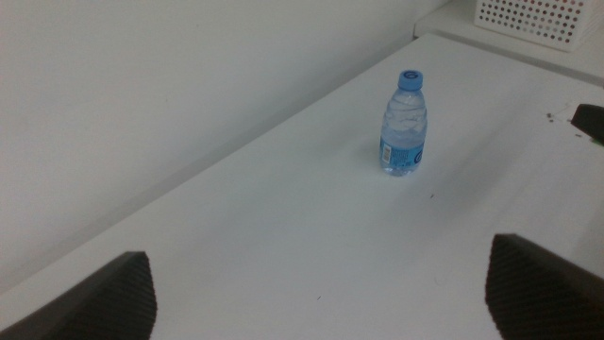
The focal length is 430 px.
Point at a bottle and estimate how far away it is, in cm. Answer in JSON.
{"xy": [404, 123], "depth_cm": 59.9}
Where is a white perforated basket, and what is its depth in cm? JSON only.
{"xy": [533, 19], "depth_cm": 86.3}
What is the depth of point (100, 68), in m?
0.538
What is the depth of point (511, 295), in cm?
10.7
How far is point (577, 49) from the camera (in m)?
0.864
